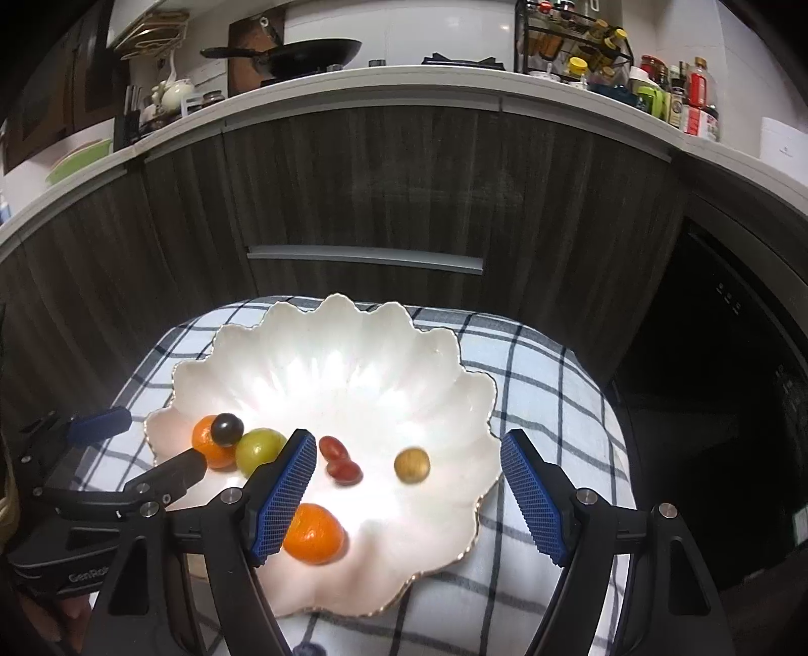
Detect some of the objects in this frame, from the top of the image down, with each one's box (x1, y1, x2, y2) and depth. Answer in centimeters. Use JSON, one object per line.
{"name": "white scalloped bowl", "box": [145, 295, 501, 616], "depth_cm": 28.6}
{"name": "dark purple grape", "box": [211, 413, 244, 447], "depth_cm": 20.1}
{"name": "green round fruit", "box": [235, 428, 287, 478], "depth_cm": 20.0}
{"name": "red grape tomato", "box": [319, 435, 349, 462], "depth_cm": 23.5}
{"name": "red grape tomato", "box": [326, 460, 363, 485], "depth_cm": 22.6}

